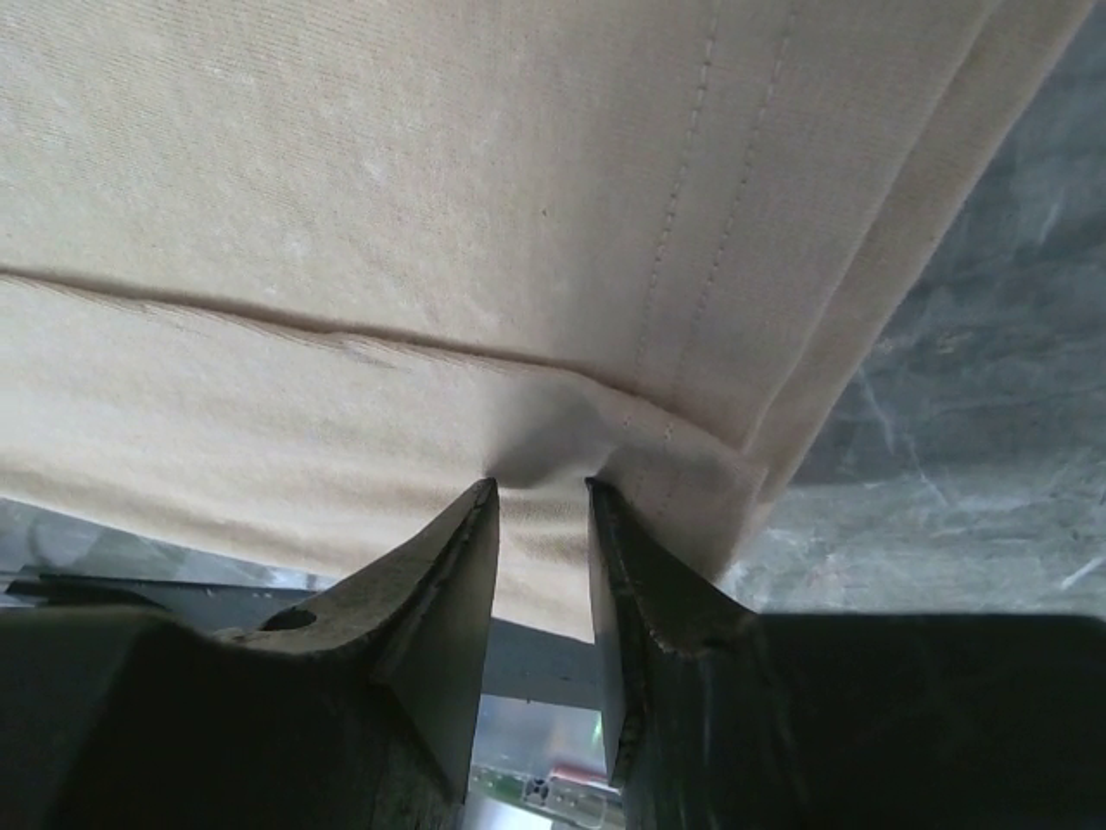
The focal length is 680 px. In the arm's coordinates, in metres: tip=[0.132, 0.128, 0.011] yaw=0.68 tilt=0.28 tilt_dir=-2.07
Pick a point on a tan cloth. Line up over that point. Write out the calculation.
Tan cloth: at (343, 260)
Going straight down, the gripper lands at: (542, 496)
Gap right in the image ≈ -0.032 m
Gap up in the image ≈ 0.058 m
Image right, in the arm's axes = (cos(yaw), sin(yaw)) = (cos(0.68), sin(0.68)) = (0.778, 0.629)
Image up, in the arm's axes = (-sin(yaw), cos(yaw)) = (-0.629, 0.778)
Move = gap right × image right + gap up × image up = -0.032 × (0.778, 0.629) + 0.058 × (-0.629, 0.778) = (-0.061, 0.025) m
Target = tip + move = (0.132, 0.128) + (-0.061, 0.025) = (0.071, 0.153) m
Distance to move = √((-0.061)² + 0.025²) = 0.066 m
Lined up to begin with (within 0.02 m)? 0.066 ≥ 0.02, so no
